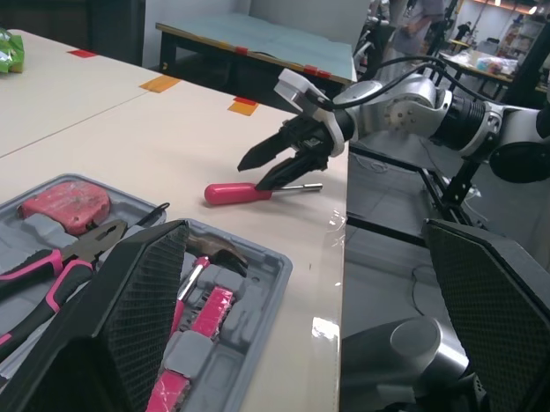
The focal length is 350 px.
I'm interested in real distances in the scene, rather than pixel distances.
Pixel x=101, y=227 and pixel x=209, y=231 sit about 91 mm from each other.
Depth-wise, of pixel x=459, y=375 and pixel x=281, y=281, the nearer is pixel x=281, y=281.
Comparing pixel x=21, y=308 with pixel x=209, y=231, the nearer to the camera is pixel x=21, y=308.
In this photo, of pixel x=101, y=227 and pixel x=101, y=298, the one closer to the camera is pixel x=101, y=298.
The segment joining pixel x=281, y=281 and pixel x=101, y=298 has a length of 242 mm.
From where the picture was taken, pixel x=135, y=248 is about 74 mm away.
